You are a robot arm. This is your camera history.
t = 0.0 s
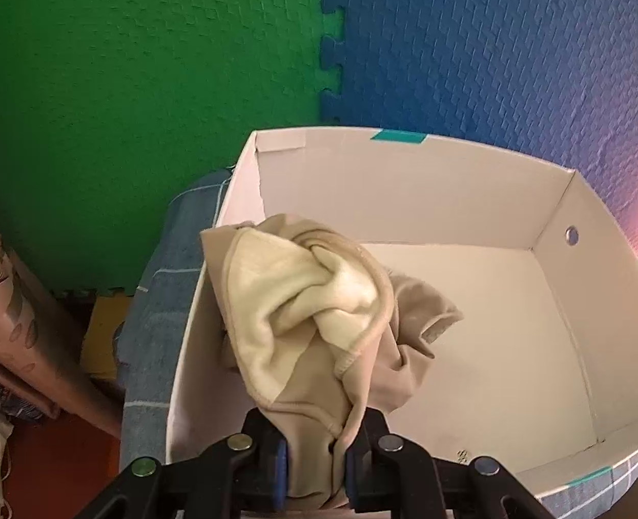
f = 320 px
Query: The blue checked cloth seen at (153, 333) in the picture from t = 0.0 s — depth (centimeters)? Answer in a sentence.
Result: The estimated depth of the blue checked cloth seen at (153, 333) in the picture from t = 0.0 s from the camera is 22.2 centimetres.
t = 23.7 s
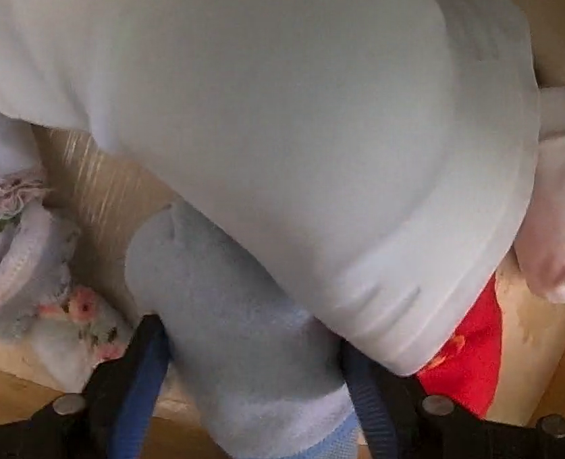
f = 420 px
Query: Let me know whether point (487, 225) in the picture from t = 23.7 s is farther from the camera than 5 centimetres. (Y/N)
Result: Y
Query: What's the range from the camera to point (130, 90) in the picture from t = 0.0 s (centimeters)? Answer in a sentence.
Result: The photo places point (130, 90) in the picture from t = 0.0 s at a depth of 30.6 centimetres.
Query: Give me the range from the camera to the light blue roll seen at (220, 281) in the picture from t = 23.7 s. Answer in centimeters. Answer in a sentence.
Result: The camera sees the light blue roll seen at (220, 281) in the picture from t = 23.7 s at a depth of 10.0 centimetres.
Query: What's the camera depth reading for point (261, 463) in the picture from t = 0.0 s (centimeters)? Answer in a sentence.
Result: In camera coordinates, point (261, 463) in the picture from t = 0.0 s has a depth of 7.0 centimetres.
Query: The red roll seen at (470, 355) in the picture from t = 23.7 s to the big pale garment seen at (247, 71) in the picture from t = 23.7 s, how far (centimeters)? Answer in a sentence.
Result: The distance of the red roll seen at (470, 355) in the picture from t = 23.7 s from the big pale garment seen at (247, 71) in the picture from t = 23.7 s is about 11.8 centimetres.
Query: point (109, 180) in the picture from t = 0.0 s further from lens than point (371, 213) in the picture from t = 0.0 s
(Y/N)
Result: Y
